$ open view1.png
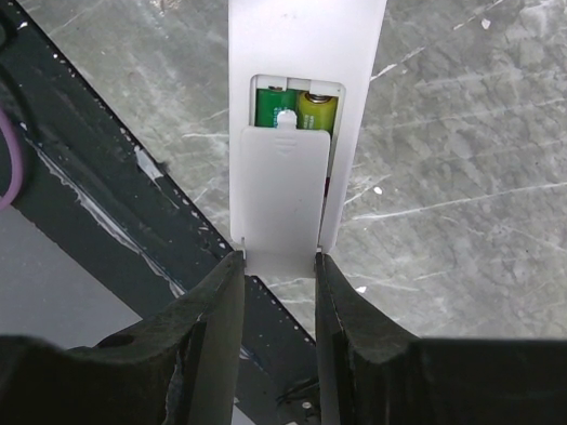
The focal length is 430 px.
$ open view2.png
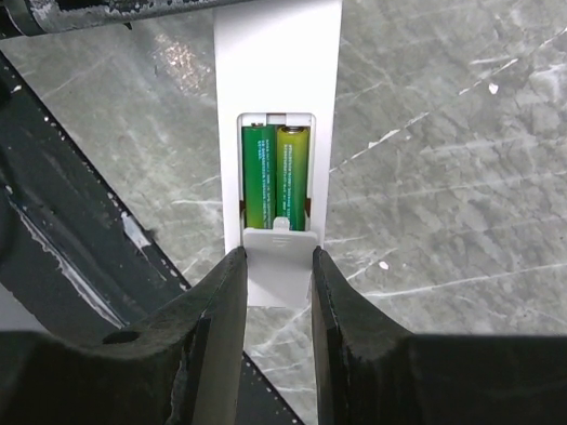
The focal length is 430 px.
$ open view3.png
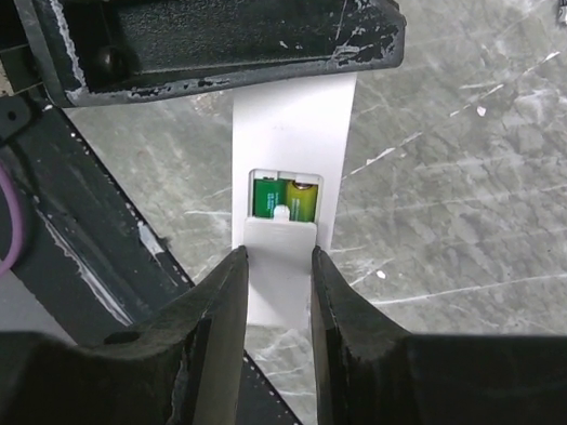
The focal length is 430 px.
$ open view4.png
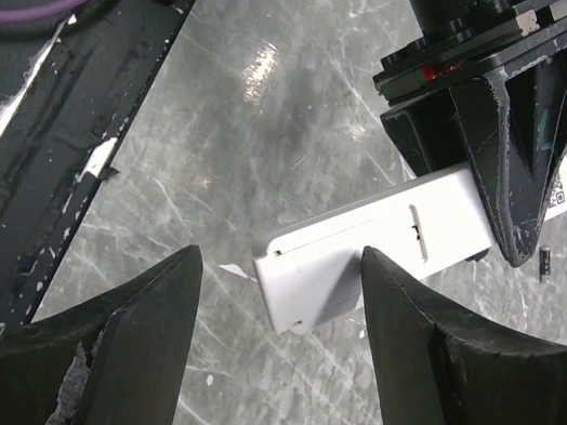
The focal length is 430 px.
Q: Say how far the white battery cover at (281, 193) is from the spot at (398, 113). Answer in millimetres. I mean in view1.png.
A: About 212 mm.
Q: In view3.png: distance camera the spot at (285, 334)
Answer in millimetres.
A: About 362 mm.
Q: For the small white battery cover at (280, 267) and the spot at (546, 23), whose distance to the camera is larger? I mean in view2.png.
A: The spot at (546, 23).
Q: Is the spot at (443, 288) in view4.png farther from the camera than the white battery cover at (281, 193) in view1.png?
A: Yes.
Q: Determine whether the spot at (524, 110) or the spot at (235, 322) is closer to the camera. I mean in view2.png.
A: The spot at (235, 322).
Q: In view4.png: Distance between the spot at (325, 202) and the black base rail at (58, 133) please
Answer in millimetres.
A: About 208 mm.
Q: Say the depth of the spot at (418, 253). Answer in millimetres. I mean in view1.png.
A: About 387 mm.
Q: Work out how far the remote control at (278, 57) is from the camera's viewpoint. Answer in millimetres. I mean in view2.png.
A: About 119 mm.
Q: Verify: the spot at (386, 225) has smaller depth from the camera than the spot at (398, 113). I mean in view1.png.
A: No.
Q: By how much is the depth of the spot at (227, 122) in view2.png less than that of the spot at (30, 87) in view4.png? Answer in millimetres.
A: 141 mm.
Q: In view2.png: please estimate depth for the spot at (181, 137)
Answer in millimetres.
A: About 288 mm.
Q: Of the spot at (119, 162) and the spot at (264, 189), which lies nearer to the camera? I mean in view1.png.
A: The spot at (264, 189).
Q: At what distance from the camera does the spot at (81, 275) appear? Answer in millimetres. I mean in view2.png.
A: About 325 mm.
